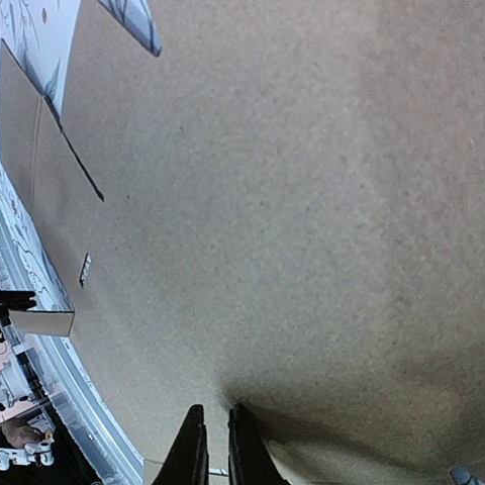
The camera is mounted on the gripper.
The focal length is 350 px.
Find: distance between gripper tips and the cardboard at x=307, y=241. Around 6.4 centimetres, I'd say.
